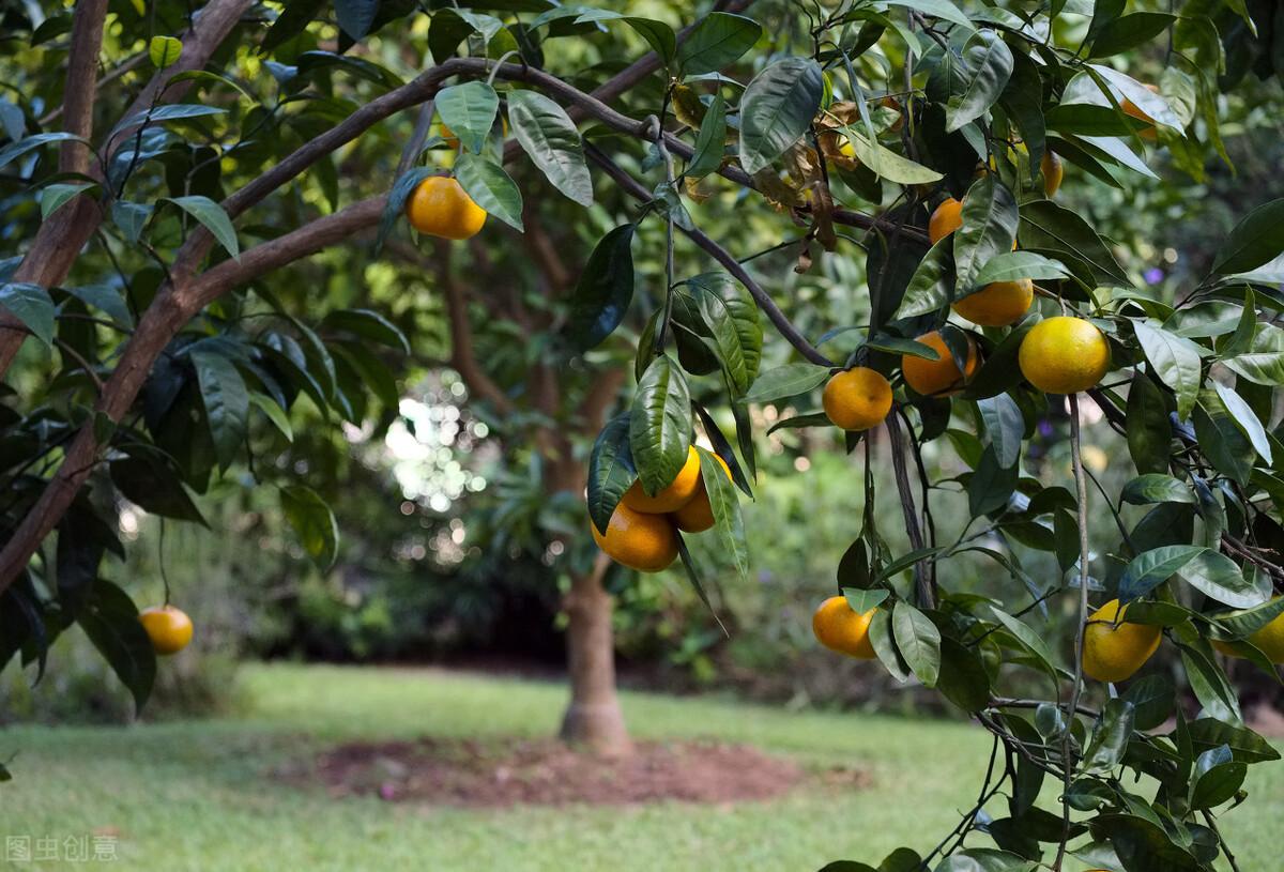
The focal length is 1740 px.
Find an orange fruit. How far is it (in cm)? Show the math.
Location: (1065, 354)
Endpoints: (1017, 356), (1110, 353)
Size in the image = √((1110 - 1017)² + (356 - 353)²) = 93 px
Real size ≈ 6.6 cm
Distance from the camera = focal length × real size / size in the image = 1740 × 6.6 / 93 = 123.5 cm
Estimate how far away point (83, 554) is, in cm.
188.2
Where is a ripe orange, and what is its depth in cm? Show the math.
Location: (638, 539)
Endpoints: (589, 525), (676, 551)
Size in the image = √((676 - 589)² + (551 - 525)²) = 91 px
Real size ≈ 6.9 cm
Distance from the camera = focal length × real size / size in the image = 1740 × 6.9 / 91 = 131.9 cm
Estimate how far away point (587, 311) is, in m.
1.411
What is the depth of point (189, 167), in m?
1.895
